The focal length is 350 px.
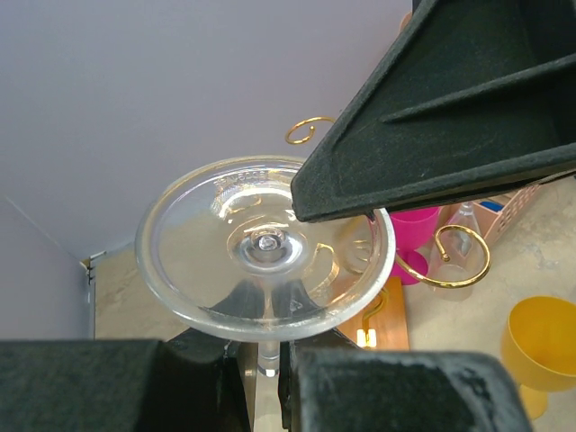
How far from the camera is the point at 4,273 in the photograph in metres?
0.566

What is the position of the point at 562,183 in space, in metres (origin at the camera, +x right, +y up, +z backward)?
(0.515, 0.069, -0.660)

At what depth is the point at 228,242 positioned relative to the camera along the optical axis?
3.84 inches

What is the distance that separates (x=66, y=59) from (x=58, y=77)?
3.3 cm

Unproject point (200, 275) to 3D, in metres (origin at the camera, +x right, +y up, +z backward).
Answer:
(-0.023, -0.014, -0.087)

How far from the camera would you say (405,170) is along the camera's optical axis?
0.088 meters

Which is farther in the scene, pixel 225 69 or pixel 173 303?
pixel 225 69

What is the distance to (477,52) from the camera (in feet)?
0.289

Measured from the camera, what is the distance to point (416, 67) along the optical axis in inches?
3.55

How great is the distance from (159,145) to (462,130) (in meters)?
0.698

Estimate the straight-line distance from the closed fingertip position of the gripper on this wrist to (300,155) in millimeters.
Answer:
725

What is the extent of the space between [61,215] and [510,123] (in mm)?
822

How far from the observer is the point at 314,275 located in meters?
0.090

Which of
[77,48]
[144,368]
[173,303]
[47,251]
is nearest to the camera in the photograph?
[144,368]

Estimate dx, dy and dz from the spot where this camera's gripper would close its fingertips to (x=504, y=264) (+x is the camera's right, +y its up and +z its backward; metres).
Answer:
(0.359, -0.050, -0.426)

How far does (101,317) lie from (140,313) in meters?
0.086

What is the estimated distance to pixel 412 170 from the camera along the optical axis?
0.289 feet

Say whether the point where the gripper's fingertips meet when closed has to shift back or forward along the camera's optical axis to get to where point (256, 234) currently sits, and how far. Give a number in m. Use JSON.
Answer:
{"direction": "back", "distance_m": 0.047}

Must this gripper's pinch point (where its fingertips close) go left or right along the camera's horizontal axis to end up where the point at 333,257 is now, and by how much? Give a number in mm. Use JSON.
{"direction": "right", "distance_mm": 19}

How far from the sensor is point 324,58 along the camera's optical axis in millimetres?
717

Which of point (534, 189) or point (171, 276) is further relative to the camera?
point (534, 189)

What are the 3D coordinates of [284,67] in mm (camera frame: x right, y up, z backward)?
(-15, 303, -699)

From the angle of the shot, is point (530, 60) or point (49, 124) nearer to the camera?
point (530, 60)

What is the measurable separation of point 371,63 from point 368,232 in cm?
76.7

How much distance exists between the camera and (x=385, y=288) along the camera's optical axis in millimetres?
568

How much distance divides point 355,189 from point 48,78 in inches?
26.06

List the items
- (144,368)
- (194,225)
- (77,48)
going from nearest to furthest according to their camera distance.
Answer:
(144,368) → (194,225) → (77,48)
